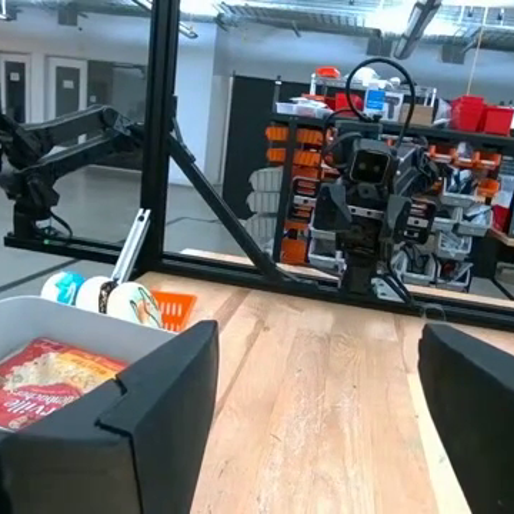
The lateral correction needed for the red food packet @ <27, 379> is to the left.
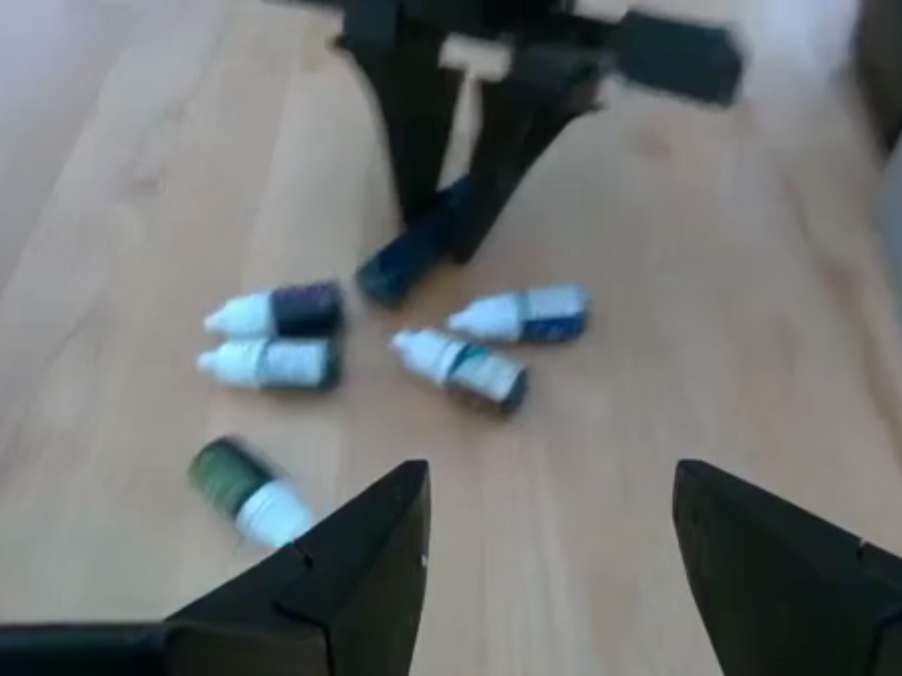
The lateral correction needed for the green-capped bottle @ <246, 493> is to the left.
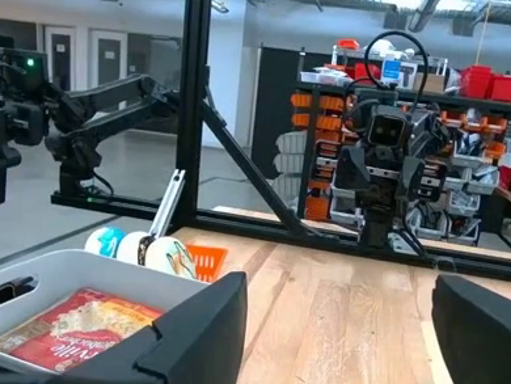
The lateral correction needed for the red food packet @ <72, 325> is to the left.
